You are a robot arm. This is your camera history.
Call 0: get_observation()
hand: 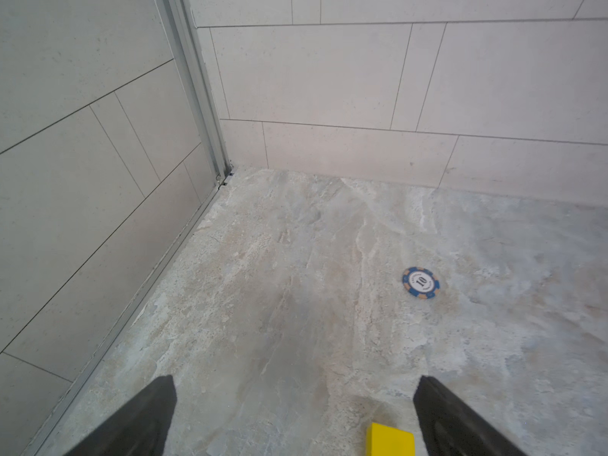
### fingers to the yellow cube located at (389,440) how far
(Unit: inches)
5.7 inches.

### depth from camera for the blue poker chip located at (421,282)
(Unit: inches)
11.8 inches.

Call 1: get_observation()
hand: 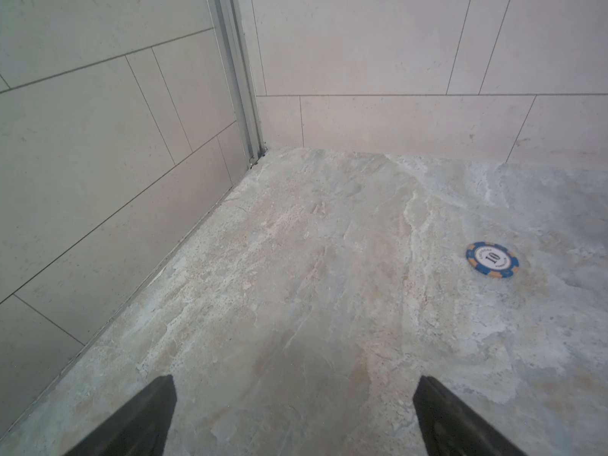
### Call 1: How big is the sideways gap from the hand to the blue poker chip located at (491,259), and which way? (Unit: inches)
7.3 inches right.

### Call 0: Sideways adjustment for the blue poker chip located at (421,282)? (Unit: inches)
6.0 inches right.

